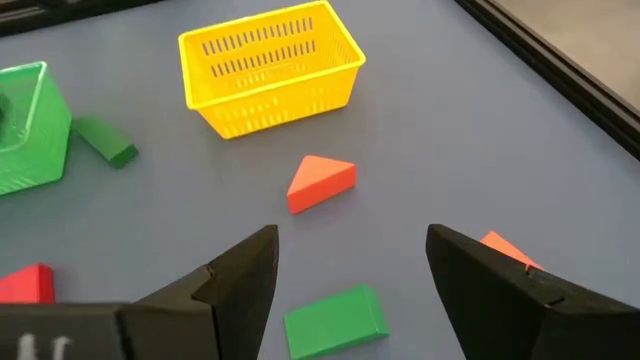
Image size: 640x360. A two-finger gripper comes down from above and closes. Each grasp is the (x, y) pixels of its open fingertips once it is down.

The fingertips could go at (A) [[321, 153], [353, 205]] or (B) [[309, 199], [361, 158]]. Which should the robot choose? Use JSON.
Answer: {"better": "A", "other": "finger_hits_object"}

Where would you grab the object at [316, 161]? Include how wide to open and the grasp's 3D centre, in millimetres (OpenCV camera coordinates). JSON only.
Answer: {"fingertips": [[287, 170], [359, 206]], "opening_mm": 68, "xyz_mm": [1, 4, 262]}

